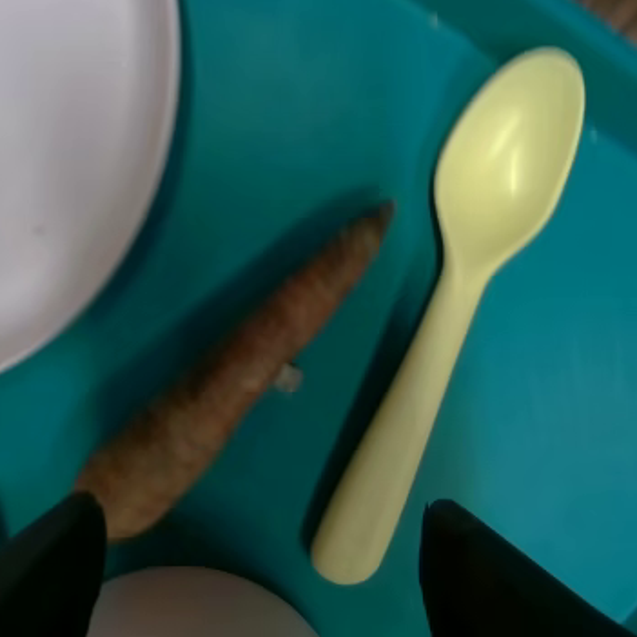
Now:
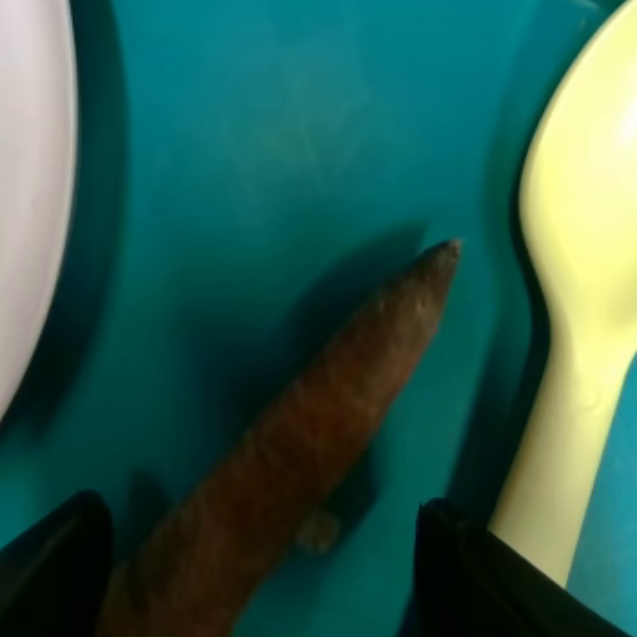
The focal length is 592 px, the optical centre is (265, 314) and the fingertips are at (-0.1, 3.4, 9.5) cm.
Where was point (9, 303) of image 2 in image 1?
[105, 214]
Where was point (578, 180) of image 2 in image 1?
[467, 172]
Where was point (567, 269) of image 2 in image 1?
[456, 224]
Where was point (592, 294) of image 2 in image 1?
[469, 241]
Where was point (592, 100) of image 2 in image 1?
[479, 126]
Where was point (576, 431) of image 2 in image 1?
[450, 324]
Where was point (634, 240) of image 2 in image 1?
[495, 211]
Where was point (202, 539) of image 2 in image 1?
[222, 368]
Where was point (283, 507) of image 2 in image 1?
[274, 352]
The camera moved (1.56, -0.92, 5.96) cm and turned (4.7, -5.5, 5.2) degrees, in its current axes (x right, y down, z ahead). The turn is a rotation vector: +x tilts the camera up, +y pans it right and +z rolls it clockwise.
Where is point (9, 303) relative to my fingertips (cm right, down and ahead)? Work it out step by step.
Same point in image 1: (105, 214)
Lens distortion: small
With the camera's turn undone = (105, 214) rotated by (-4.7, 5.5, -5.2) degrees = (160, 277)
Parallax in x = 160 - 9 = 151 px
Pixels from centre = 160 - 265 = -105 px
Depth = (focal length * move right - pixels from centre * move ahead) / parallax = (592 * 1.56 - (-105) * 5.96) / 151 = (923.52 - (-625.8)) / 151 = 1549.32 / 151 = 10.3 cm
Right of the camera = (x - centre x) * depth / focal length = (9 - 265) * 10.3 / 592 = -4.5 cm
Down from the camera = (y - centre y) * depth / focal length = (303 - 314) * 10.3 / 592 = -0.2 cm
From the fingertips = (right, down, depth) - fingertips = (-4.5, -0.2, 10.3) - (-0.1, 3.4, 9.5) = (-4.4, -3.6, 0.8) cm
Between the fingers? no
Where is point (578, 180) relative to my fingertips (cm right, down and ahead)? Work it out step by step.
Same point in image 1: (467, 172)
Lens distortion: small
With the camera's turn undone = (467, 172) rotated by (-4.7, 5.5, -5.2) degrees = (516, 198)
Parallax in x = 516 - 578 = -62 px
Pixels from centre = 516 - 265 = 251 px
Depth = (focal length * move right - pixels from centre * move ahead) / parallax = (592 * 1.56 - 251 * 5.96) / (-62) = (923.52 - 1495.96) / (-62) = -572.44 / (-62) = 9.2 cm
Right of the camera = (x - centre x) * depth / focal length = (578 - 265) * 9.2 / 592 = 4.9 cm
Down from the camera = (y - centre y) * depth / focal length = (180 - 314) * 9.2 / 592 = -2.1 cm
From the fingertips = (right, down, depth) - fingertips = (4.9, -2.1, 9.2) - (-0.1, 3.4, 9.5) = (5.0, -5.5, -0.3) cm
Between the fingers? no
